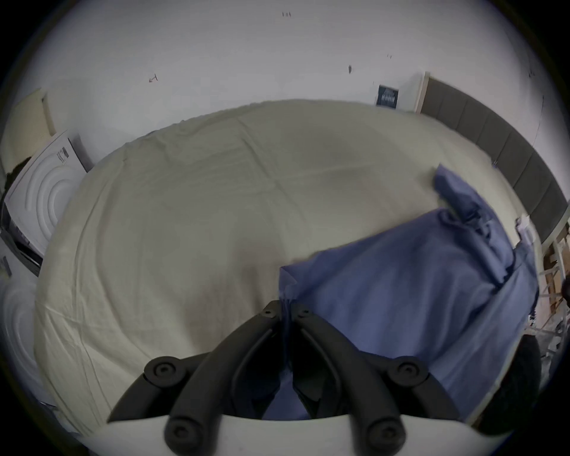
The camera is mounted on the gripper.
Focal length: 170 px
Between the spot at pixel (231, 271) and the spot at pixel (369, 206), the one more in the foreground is the spot at pixel (231, 271).
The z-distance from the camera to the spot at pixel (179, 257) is 16.2 cm.
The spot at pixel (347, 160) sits 26.6 cm from the camera.
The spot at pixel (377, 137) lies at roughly 34.8 cm from the camera.
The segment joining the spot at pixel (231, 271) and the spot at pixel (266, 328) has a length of 9.3 cm.
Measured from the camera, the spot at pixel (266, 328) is 7.2 cm away.
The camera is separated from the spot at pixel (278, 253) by 16.5 cm.
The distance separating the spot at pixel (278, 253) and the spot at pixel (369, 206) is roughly 13.2 cm.
